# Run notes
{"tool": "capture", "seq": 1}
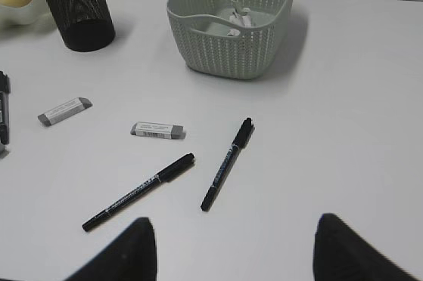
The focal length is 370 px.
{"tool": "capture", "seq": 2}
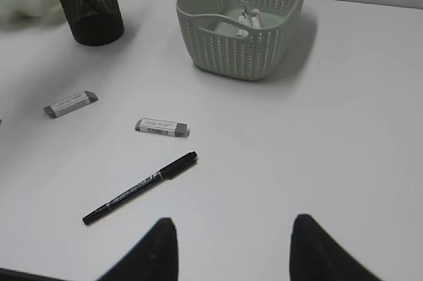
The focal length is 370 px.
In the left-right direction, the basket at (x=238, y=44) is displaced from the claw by ten millimetres right.
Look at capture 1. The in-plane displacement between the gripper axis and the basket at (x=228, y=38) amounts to three millimetres left and twenty-nine millimetres up.
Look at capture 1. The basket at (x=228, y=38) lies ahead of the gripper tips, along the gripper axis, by three hundred seventy-eight millimetres.
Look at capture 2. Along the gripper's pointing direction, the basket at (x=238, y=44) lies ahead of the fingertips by three hundred eighty millimetres.
